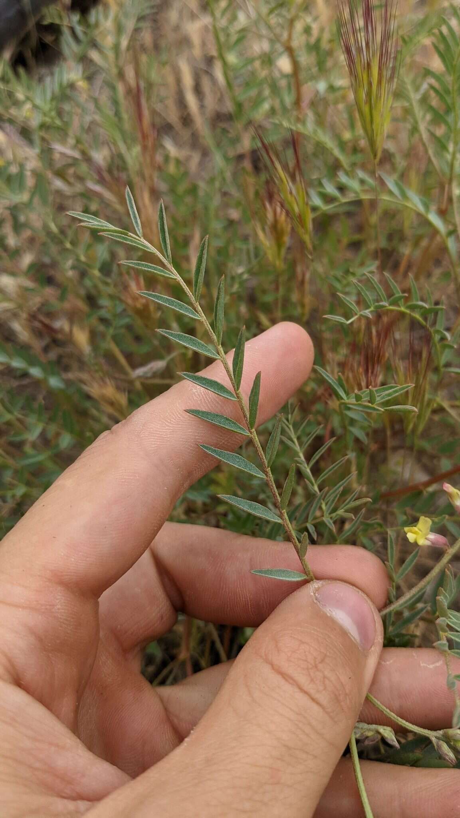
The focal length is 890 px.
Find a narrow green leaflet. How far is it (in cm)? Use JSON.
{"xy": [200, 268], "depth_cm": 17.7}
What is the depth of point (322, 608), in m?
0.199
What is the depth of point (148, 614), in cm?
24.8
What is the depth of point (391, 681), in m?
0.224
